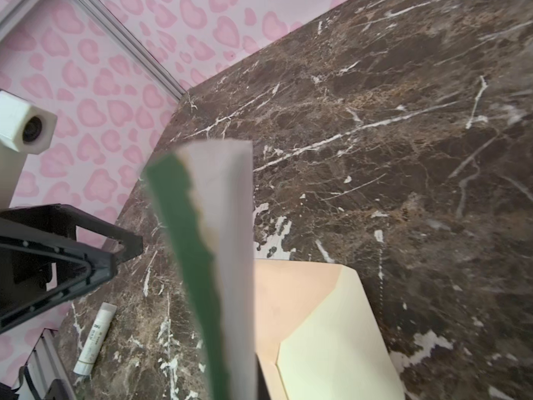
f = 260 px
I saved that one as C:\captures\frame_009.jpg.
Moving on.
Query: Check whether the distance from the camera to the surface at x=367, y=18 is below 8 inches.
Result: Nope.
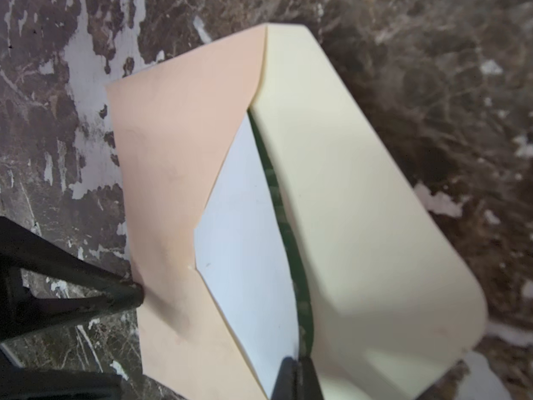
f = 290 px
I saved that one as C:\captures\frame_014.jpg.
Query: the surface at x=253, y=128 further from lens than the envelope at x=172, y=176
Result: Nope.
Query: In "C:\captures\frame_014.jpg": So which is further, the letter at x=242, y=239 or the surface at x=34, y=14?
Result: The surface at x=34, y=14.
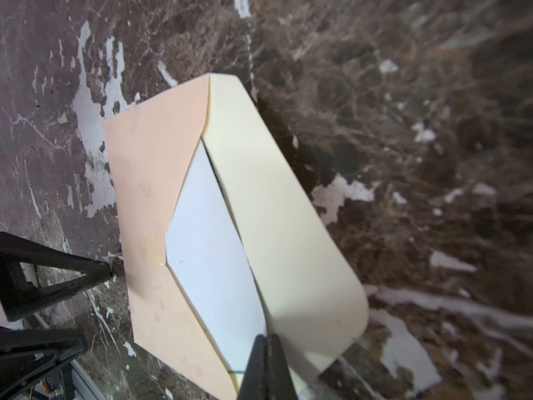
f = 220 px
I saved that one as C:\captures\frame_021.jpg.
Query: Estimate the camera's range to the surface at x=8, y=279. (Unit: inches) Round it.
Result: Approximately 6 inches.
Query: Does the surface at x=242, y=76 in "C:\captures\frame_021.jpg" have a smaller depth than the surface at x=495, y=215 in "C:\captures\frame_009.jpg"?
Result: Yep.
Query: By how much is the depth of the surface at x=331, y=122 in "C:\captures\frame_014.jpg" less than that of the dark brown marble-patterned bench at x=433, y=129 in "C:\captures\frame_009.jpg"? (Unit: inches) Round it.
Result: 6 inches.
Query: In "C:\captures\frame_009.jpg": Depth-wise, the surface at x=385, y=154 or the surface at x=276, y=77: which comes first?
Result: The surface at x=385, y=154.
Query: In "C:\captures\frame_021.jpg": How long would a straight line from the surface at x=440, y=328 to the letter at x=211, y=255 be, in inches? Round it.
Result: Approximately 4 inches.
